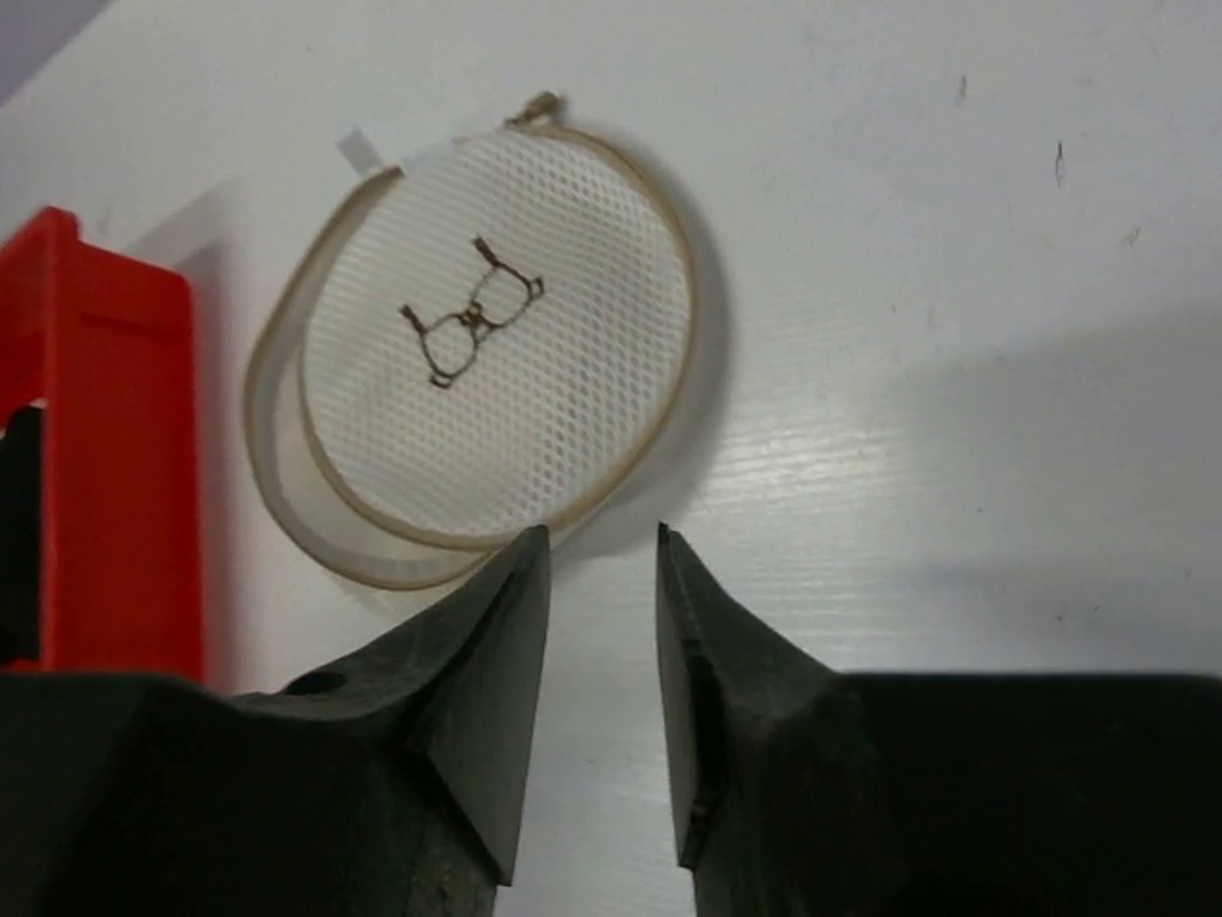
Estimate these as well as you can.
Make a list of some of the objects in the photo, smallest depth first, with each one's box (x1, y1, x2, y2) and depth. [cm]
1. white mesh round pouch: [273, 94, 695, 565], 26.7 cm
2. red plastic bin: [0, 208, 202, 680], 40.2 cm
3. black object: [0, 407, 42, 665], 47.4 cm

